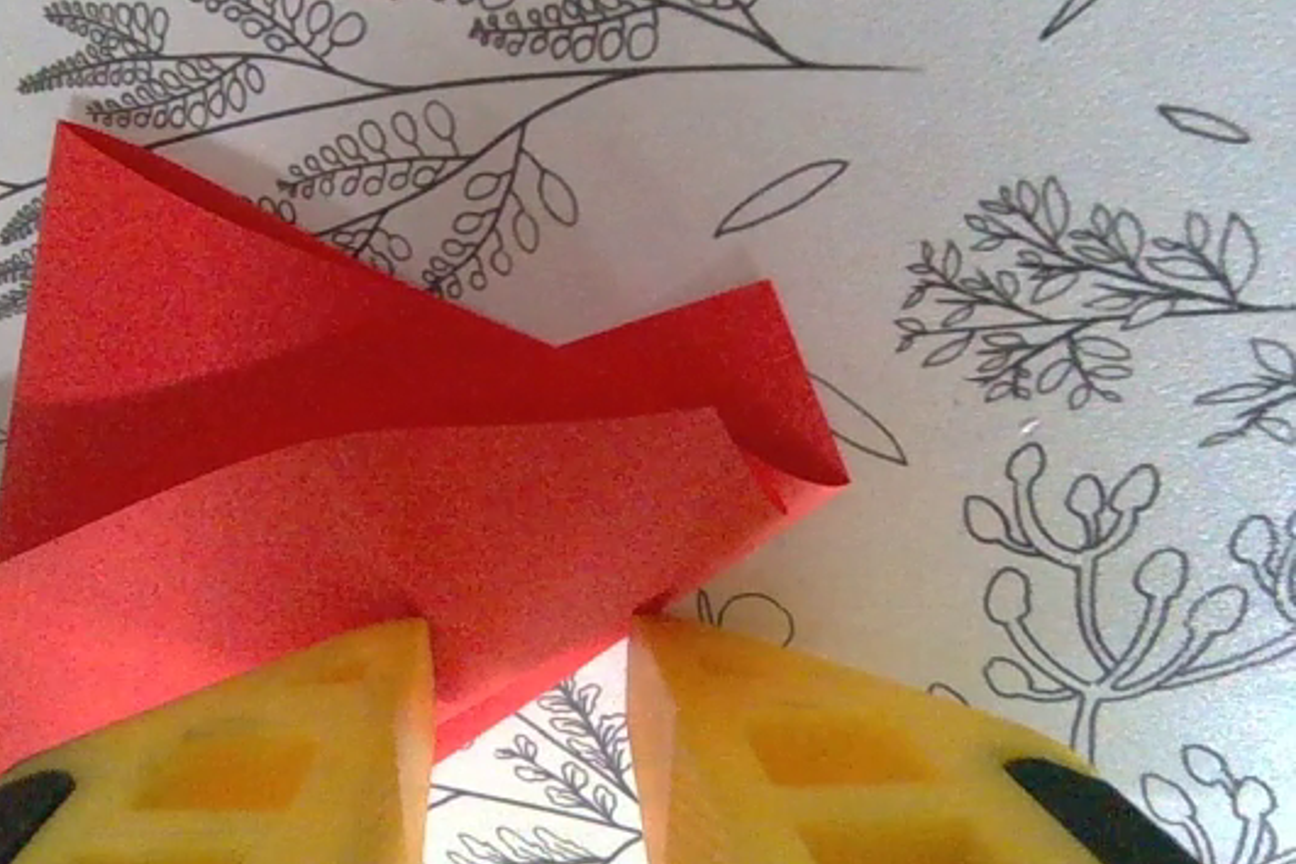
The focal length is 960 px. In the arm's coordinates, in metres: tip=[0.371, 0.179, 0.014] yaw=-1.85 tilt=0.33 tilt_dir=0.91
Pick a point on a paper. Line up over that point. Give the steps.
Paper: at (345, 447)
Where the gripper would land: (534, 662)
Gap right in the image ≈ -0.016 m
Gap up in the image ≈ 0.024 m
Image right, in the arm's axes = (cos(yaw), sin(yaw)) = (cos(-1.85), sin(-1.85)) = (-0.276, -0.961)
Image up, in the arm's axes = (-sin(yaw), cos(yaw)) = (0.961, -0.276)
Move = gap right × image right + gap up × image up = -0.016 × (-0.276, -0.961) + 0.024 × (0.961, -0.276) = (0.027, 0.009) m
Target = tip + move = (0.371, 0.179) + (0.027, 0.009) = (0.398, 0.188) m
Length of the move = √(0.027² + 0.009²) = 0.028 m
Already lined up (within 0.02 m)? 0.028 ≥ 0.02, so no
